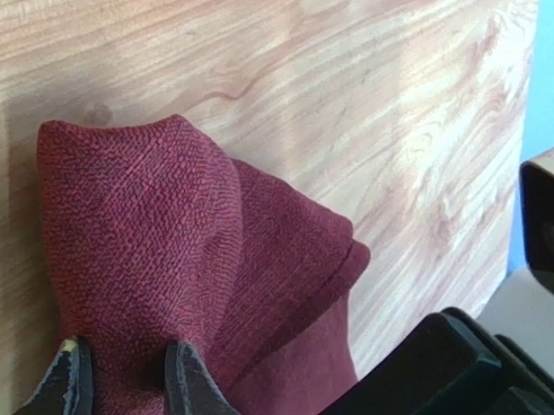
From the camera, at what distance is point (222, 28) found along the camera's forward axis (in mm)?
206

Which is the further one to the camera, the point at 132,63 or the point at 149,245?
the point at 132,63

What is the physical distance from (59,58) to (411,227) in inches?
10.14

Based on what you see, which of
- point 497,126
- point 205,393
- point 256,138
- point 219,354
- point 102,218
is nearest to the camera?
point 205,393

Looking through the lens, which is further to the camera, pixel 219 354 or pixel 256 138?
pixel 256 138

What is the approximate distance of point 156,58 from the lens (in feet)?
0.599

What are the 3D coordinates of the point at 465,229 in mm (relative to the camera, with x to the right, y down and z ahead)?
(110, 14, 469)

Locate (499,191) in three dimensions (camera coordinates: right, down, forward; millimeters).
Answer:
(143, -9, 524)

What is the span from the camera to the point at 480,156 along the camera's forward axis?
46.6 cm

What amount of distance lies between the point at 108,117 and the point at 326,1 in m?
0.114

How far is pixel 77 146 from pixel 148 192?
0.019 metres

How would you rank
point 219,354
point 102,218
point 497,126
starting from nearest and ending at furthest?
1. point 102,218
2. point 219,354
3. point 497,126

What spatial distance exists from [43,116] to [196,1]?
0.060m

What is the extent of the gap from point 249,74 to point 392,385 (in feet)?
0.318

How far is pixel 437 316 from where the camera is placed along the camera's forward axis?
0.201 meters

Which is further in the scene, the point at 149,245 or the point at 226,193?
the point at 226,193

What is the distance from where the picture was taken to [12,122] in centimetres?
14.4

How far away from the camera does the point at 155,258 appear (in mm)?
155

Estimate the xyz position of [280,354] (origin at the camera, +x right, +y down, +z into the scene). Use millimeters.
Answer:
(0, 45, 226)

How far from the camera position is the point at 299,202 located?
21.6 centimetres

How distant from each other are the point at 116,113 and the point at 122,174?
2.6 cm

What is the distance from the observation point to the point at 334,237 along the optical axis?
0.222 metres

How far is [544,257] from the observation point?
20.1 centimetres
